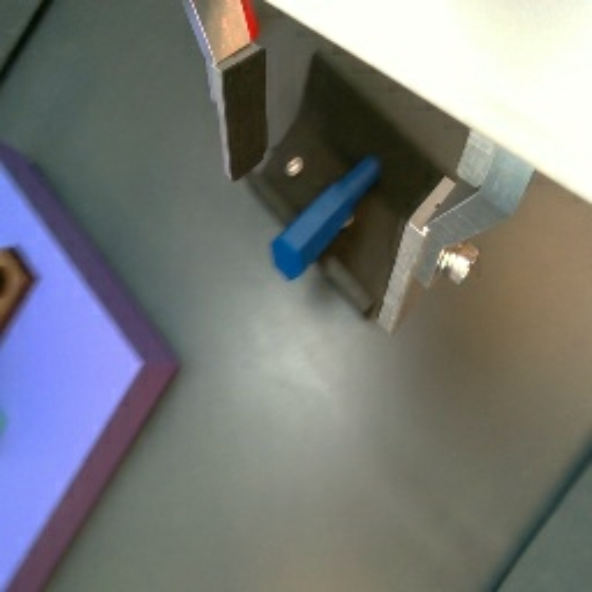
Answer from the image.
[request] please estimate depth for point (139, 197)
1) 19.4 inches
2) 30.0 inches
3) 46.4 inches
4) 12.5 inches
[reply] 4) 12.5 inches
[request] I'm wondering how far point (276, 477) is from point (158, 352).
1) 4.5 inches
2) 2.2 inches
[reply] 1) 4.5 inches
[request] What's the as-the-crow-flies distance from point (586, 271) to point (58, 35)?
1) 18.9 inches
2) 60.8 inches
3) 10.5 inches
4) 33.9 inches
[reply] 1) 18.9 inches
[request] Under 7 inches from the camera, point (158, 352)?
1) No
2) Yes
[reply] 1) No
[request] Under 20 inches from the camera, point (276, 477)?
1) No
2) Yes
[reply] 2) Yes
